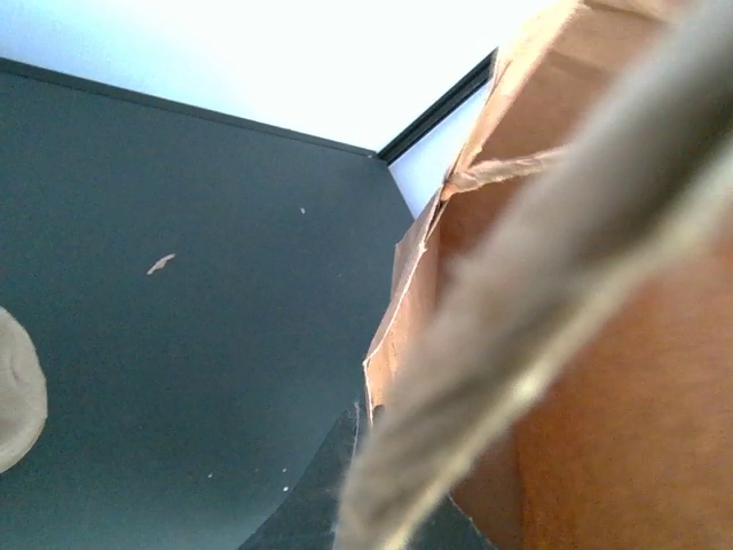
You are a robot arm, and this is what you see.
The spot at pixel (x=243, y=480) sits 41.3 cm from the camera.
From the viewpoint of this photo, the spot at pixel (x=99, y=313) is 39.4 cm away.
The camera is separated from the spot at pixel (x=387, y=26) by 65.1 cm.
